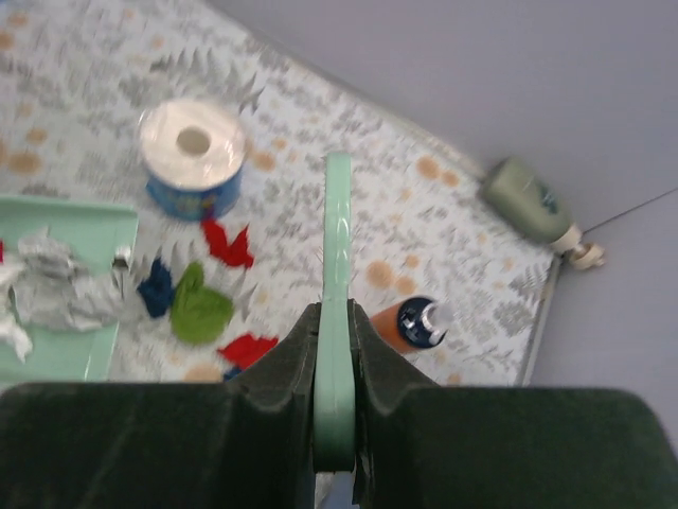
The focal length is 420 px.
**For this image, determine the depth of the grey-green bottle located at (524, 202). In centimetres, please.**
62.4 cm

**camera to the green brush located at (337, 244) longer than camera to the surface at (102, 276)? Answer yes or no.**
No

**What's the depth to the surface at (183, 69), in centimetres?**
58.4 cm

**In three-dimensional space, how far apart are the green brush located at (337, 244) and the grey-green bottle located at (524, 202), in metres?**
0.554 m

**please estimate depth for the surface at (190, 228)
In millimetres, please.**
518 mm

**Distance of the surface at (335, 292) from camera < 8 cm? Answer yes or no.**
No

